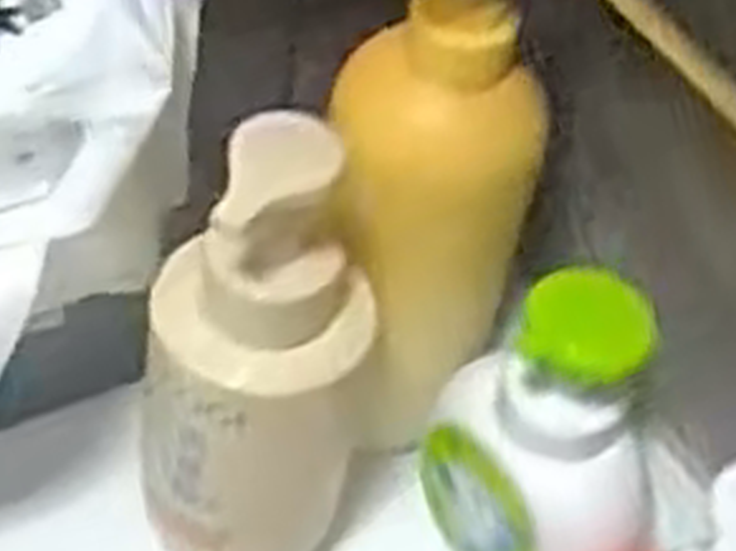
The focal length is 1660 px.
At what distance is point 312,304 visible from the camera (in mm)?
555

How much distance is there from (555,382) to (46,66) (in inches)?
8.14

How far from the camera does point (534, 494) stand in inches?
23.84

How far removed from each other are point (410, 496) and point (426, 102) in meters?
0.16

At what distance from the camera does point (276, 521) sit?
25.20 inches

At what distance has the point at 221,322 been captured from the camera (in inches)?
22.00

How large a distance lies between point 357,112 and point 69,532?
20.6 centimetres

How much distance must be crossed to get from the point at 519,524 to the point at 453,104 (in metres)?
0.16

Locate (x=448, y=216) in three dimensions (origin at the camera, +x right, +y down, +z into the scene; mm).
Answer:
(29, -21, 593)

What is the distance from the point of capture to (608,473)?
598 mm

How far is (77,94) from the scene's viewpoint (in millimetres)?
521

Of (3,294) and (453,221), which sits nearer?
(3,294)

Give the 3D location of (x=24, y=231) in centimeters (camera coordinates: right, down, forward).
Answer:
(-11.0, -1.4, 52.6)

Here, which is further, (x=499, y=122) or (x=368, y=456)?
(x=368, y=456)

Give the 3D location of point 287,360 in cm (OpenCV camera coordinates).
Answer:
(-2.7, 2.8, 55.0)

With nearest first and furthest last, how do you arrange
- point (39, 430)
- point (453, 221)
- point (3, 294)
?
1. point (3, 294)
2. point (453, 221)
3. point (39, 430)

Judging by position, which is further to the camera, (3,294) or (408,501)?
(408,501)

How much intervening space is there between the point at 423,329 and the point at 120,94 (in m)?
0.15

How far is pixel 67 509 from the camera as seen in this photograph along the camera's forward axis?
0.64 meters

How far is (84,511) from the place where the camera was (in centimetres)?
64.4

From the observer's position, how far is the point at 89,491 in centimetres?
64.6

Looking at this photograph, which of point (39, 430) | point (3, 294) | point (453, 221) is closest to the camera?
point (3, 294)
